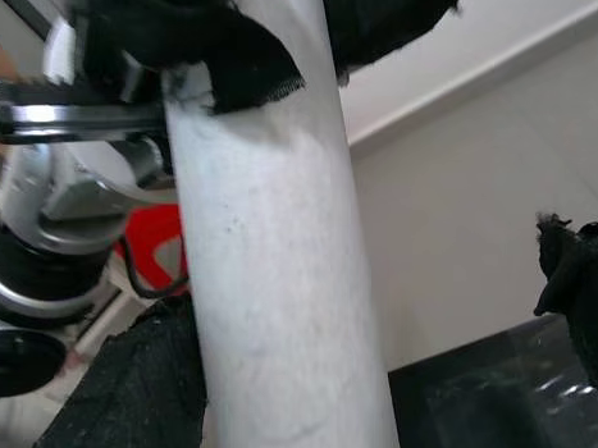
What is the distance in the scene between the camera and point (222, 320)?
0.08 m

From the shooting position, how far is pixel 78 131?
0.09 metres

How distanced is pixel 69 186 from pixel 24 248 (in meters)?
0.06

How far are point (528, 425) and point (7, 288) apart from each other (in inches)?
10.01

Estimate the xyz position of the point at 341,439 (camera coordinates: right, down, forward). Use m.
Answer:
(0.007, 0.033, 0.079)

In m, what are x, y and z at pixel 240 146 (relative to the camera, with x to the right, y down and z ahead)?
(-0.008, -0.011, 0.076)

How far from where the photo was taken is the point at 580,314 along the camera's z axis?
0.286 feet

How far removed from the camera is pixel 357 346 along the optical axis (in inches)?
3.22

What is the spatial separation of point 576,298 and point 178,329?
0.224 ft

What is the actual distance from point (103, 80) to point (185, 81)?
2.1 cm

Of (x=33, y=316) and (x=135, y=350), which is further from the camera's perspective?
(x=33, y=316)

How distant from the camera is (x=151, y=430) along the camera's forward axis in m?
0.07

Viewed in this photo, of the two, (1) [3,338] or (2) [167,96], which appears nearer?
(2) [167,96]

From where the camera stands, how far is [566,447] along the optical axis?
22.3cm

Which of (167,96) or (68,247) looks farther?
(68,247)

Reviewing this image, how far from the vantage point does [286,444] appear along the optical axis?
7.9 centimetres

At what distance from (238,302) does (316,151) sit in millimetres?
26

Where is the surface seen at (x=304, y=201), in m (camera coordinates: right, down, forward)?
(0.001, -0.003, 0.078)

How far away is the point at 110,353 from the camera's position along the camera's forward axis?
7.9cm

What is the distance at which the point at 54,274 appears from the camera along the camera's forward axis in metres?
0.25

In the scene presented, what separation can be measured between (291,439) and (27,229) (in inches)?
7.51
